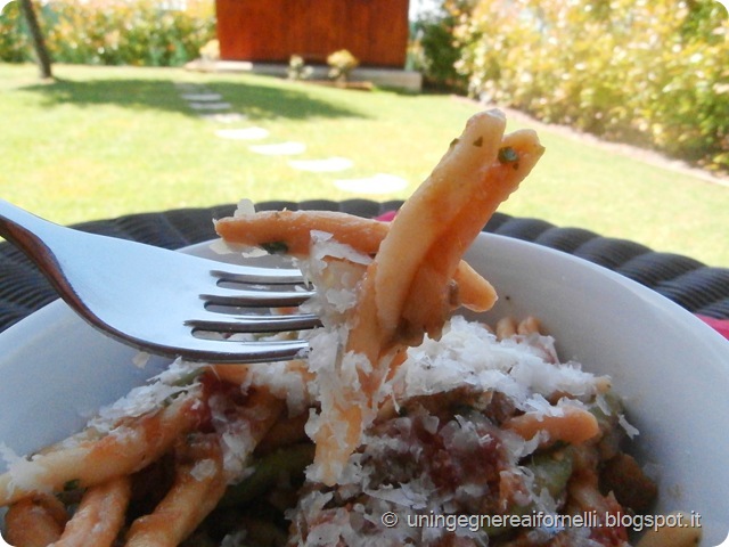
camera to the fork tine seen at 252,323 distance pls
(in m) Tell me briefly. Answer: 0.297 m or so.
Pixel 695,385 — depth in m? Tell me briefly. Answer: Looks like 0.308 m.
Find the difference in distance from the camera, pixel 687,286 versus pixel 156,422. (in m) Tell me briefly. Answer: Just about 0.107 m.
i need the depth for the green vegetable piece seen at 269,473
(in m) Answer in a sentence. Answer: The green vegetable piece seen at 269,473 sits about 0.303 m away.
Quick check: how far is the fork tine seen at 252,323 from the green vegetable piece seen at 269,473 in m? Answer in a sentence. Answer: My estimate is 0.044 m.
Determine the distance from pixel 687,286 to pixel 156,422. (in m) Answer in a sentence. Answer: The distance is about 0.215 m.
